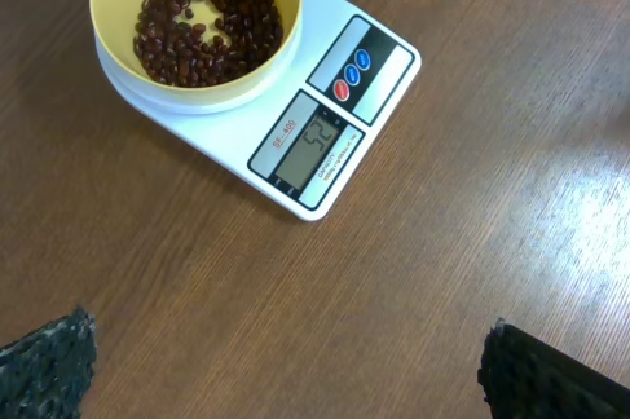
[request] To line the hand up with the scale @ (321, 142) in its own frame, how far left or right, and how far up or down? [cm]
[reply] 1.8 centimetres right and 2.3 centimetres down
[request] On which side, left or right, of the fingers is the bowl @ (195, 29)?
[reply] Left
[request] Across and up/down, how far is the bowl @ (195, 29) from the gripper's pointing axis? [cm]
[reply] 6.6 centimetres left and 4.9 centimetres up
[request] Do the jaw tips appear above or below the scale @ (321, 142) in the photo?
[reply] Below
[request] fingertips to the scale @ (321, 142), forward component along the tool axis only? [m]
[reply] About 0.205 metres
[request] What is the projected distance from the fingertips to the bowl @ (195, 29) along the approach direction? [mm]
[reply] About 225 millimetres
